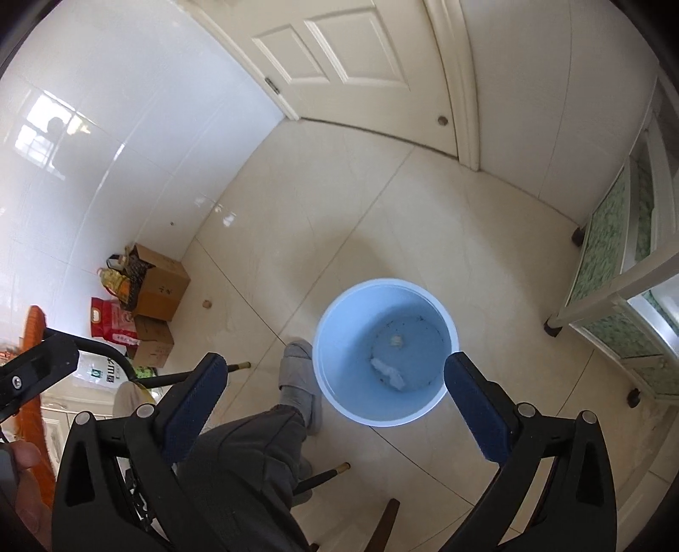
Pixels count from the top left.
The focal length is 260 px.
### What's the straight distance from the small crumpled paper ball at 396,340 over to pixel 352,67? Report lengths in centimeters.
That's roughly 82.6 cm.

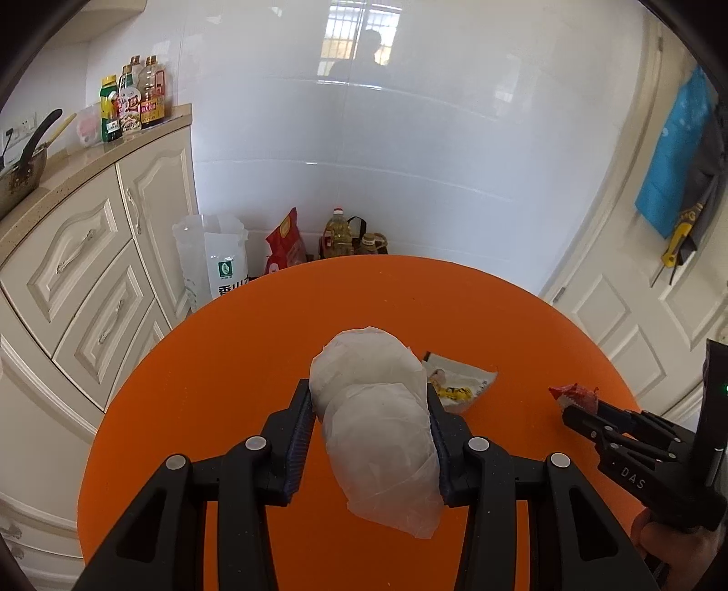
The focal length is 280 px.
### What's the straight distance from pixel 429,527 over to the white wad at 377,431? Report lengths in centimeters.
That's roughly 4.1 cm.

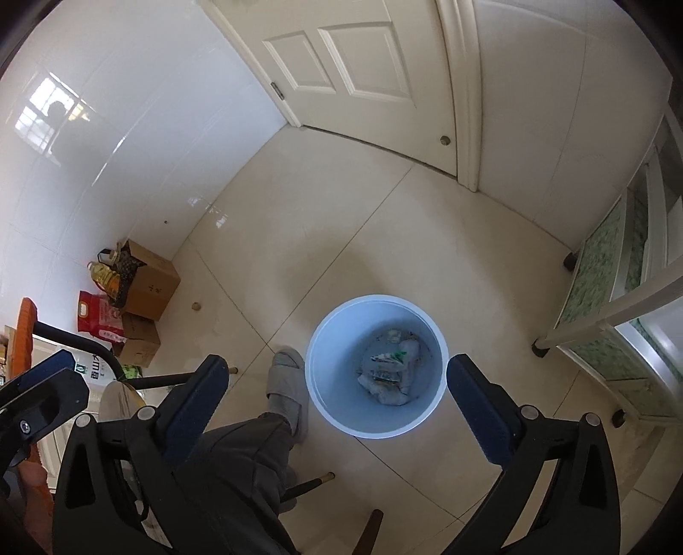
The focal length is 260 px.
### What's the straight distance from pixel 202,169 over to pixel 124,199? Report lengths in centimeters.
That's roughly 41.7 cm.

